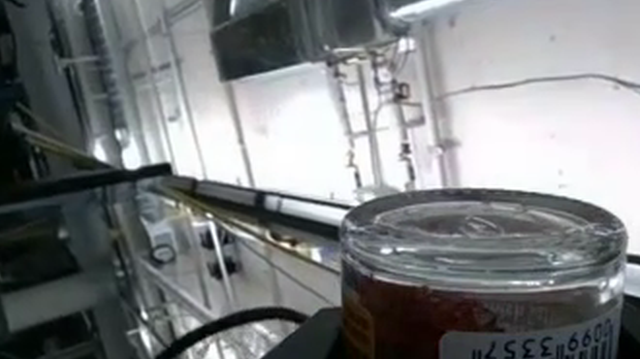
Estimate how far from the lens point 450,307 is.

7.2 cm

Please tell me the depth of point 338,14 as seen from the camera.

241.9 cm

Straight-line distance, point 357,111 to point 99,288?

341.4 cm

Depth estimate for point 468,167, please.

239.1 cm

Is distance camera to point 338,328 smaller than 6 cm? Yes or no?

no

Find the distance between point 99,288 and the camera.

538.8 cm

